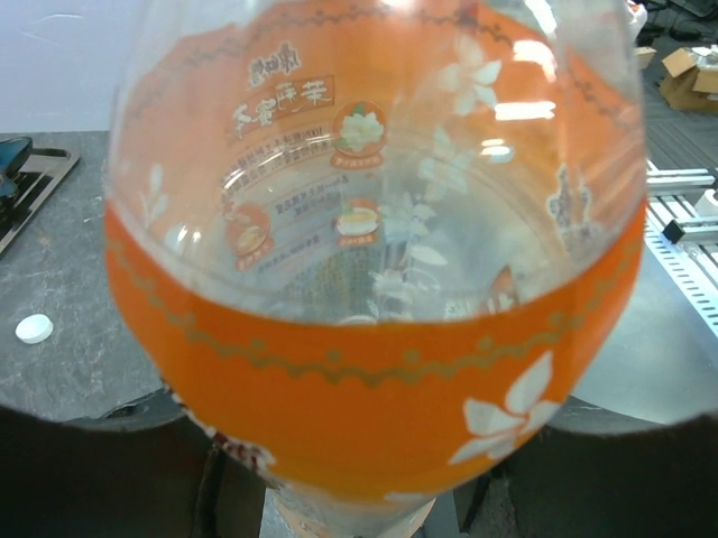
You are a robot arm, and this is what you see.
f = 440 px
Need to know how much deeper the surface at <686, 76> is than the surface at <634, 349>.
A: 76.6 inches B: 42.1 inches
A
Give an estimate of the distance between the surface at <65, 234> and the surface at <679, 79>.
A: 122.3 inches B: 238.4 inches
A
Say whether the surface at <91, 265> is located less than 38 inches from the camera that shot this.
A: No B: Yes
B
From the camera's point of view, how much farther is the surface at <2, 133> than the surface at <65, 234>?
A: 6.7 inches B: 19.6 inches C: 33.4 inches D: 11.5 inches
A
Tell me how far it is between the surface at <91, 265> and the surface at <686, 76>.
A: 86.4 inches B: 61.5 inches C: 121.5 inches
C
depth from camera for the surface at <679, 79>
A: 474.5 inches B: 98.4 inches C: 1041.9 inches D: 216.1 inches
B
